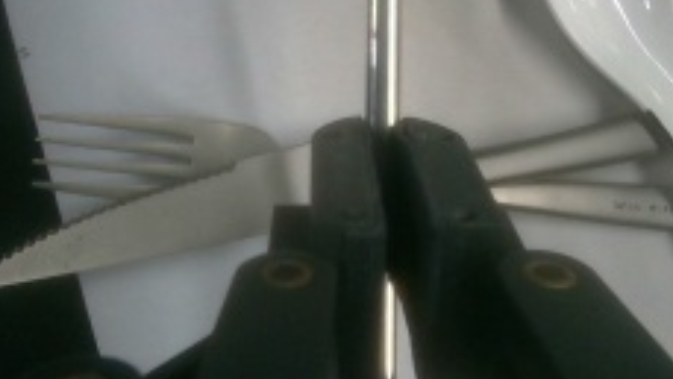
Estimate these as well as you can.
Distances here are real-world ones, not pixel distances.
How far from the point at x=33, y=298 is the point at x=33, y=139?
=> 5.1 cm
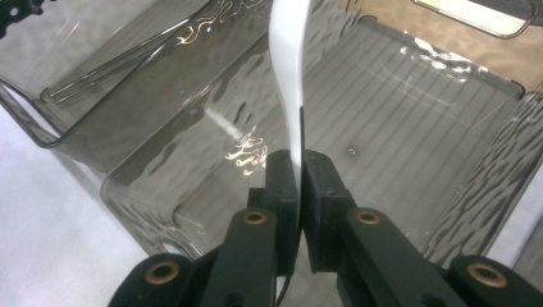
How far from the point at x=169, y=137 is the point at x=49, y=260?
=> 14.9 cm
